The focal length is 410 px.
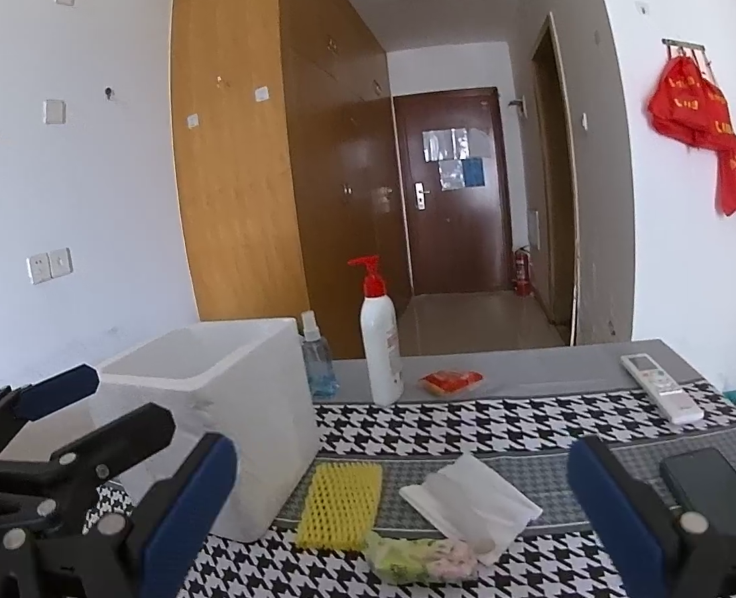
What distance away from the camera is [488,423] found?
0.454 metres

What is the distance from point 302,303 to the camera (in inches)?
66.16

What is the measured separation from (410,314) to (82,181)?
2829 millimetres

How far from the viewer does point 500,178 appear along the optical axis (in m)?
3.659

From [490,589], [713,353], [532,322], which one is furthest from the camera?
[532,322]

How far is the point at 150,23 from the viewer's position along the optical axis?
1343 mm

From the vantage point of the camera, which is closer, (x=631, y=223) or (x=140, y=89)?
(x=631, y=223)

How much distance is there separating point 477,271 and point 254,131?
2.893m

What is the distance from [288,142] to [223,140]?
0.311 metres

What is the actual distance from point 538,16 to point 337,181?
1697mm

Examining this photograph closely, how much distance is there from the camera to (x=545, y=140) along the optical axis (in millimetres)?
2489

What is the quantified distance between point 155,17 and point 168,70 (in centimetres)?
29.7

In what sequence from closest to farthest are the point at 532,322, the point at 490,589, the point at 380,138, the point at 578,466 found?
the point at 578,466 → the point at 490,589 → the point at 532,322 → the point at 380,138

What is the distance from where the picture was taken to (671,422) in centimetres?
36.3

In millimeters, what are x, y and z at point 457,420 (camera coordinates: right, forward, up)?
(108, 475, -149)

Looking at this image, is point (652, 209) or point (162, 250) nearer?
point (652, 209)

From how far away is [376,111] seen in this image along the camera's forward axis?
3.060 meters

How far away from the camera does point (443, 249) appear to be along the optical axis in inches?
156.12

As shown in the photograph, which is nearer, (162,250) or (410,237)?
(162,250)

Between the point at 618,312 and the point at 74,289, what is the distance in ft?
6.686

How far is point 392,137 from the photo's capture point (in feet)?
11.938

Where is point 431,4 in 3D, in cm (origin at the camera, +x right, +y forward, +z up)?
(43.6, 254.1, 231.0)

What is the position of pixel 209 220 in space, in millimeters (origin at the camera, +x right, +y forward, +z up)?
(-702, 1684, 351)
